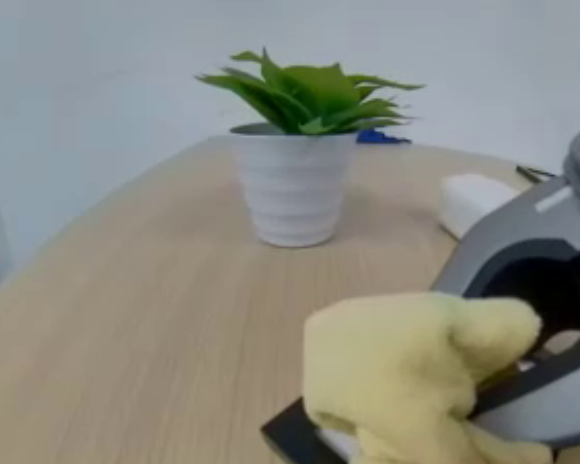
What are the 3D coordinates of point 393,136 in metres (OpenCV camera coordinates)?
(0.270, -0.276, 0.861)

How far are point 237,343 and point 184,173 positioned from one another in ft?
1.48

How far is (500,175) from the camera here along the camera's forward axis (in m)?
0.62

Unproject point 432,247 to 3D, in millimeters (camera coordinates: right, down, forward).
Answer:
(135, 9, 282)

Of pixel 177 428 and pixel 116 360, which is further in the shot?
pixel 116 360

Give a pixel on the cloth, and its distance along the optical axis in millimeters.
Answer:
[412, 397], 62 millimeters

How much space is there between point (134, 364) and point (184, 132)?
904 millimetres

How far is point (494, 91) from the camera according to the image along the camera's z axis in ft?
2.48

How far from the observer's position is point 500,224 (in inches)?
3.99

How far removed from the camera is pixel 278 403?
0.14 m

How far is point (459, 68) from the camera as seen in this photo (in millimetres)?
757

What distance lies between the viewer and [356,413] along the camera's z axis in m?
0.06

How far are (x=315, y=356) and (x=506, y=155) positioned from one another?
993 millimetres

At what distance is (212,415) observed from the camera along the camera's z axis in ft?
0.44

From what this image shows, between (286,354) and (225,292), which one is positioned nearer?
(286,354)

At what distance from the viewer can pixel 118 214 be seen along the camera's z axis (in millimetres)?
412

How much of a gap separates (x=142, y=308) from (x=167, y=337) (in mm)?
43

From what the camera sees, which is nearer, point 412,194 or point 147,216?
point 147,216
